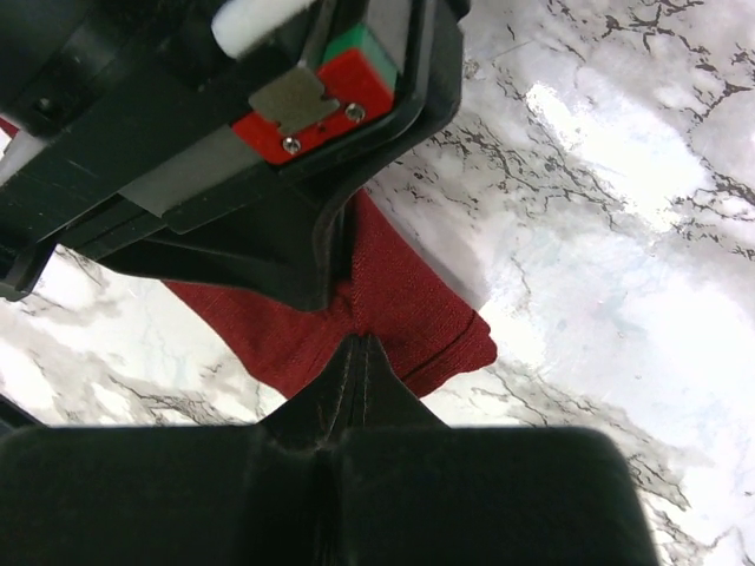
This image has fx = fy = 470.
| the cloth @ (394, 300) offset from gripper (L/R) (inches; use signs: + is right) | 0.4 |
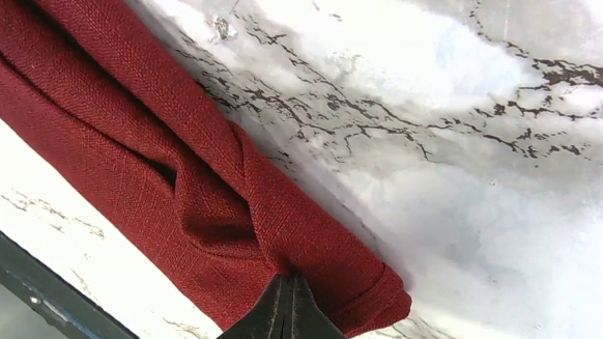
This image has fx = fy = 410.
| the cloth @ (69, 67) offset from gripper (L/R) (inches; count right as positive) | -3.1 |
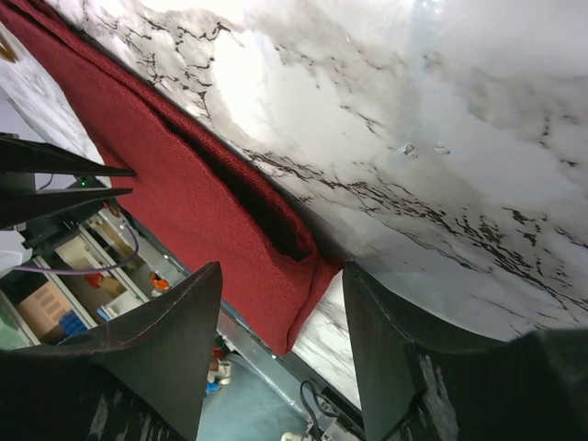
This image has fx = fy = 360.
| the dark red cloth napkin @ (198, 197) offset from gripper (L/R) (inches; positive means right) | -2.0 |
